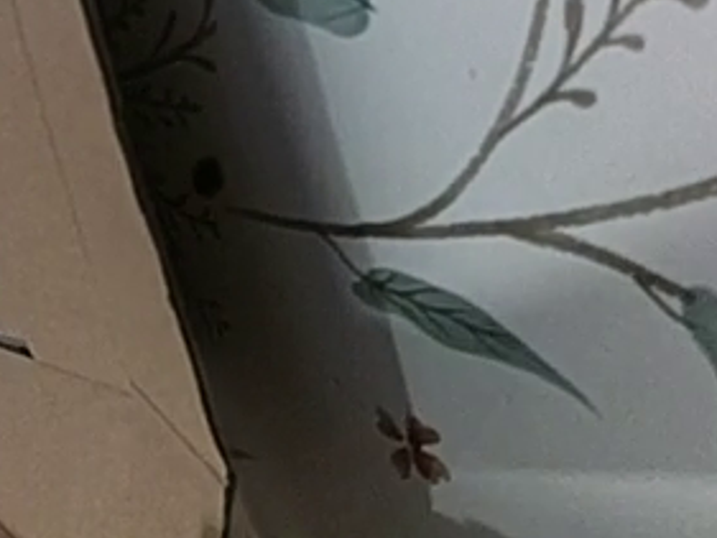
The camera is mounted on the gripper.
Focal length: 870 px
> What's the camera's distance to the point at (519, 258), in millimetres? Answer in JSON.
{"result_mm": 80}
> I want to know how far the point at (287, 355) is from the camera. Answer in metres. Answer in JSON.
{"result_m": 0.115}
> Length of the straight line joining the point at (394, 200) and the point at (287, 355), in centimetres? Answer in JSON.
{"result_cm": 3.4}
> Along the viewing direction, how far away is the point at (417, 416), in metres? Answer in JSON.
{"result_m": 0.099}
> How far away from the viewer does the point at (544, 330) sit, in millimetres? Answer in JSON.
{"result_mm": 80}
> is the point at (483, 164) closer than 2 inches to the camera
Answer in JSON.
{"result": false}
